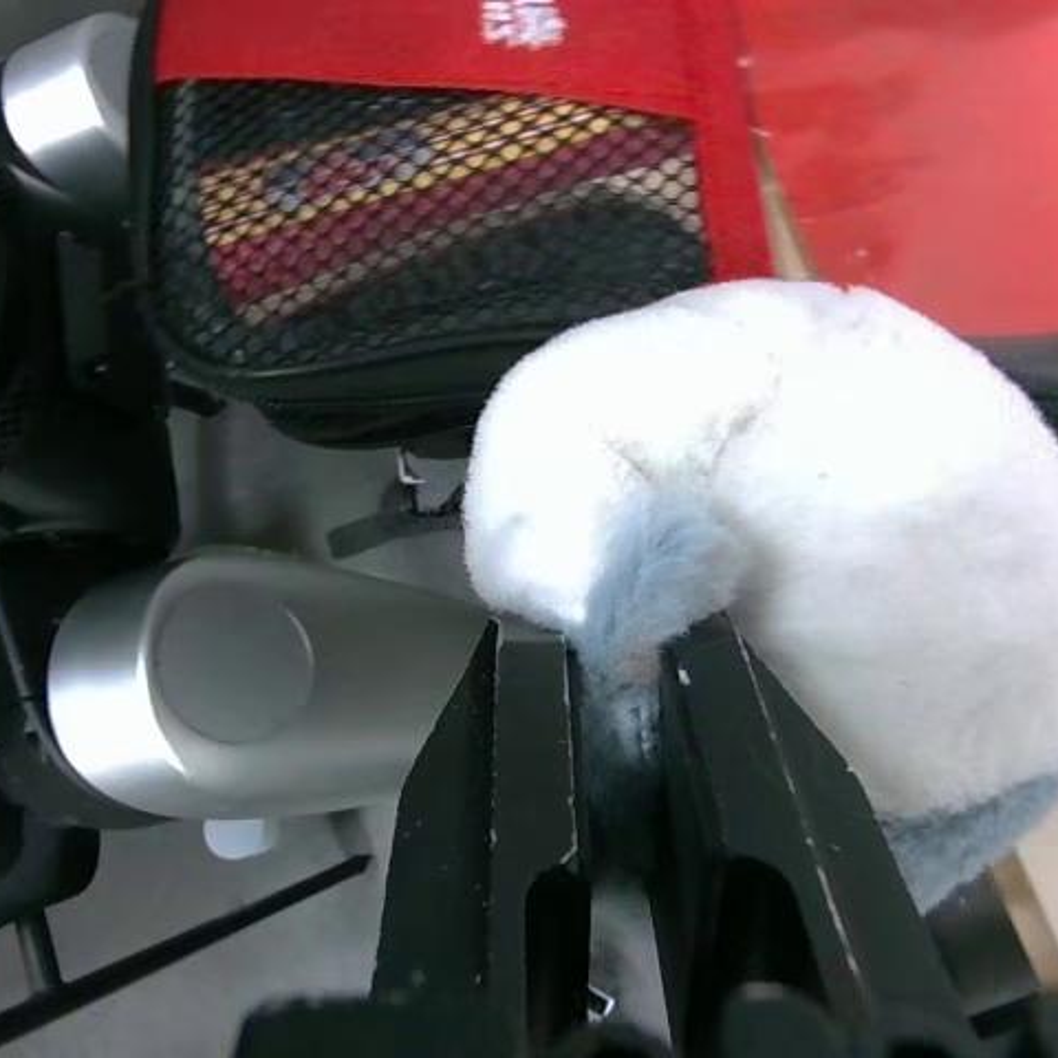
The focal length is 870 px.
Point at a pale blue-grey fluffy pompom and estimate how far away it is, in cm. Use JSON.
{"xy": [812, 552], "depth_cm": 9.1}
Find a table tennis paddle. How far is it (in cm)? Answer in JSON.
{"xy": [424, 186], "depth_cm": 18.2}
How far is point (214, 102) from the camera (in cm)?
19.6
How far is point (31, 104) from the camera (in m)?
0.329
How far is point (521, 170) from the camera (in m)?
0.180
